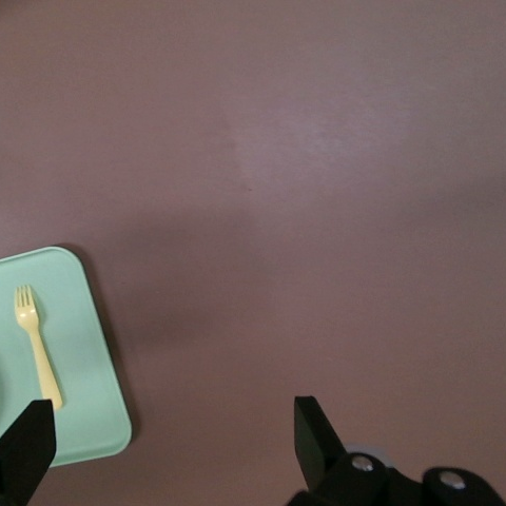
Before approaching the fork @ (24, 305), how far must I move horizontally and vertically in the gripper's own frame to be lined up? 19.7 cm to the left, then 3.7 cm down
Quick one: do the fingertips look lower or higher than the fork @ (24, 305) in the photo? lower
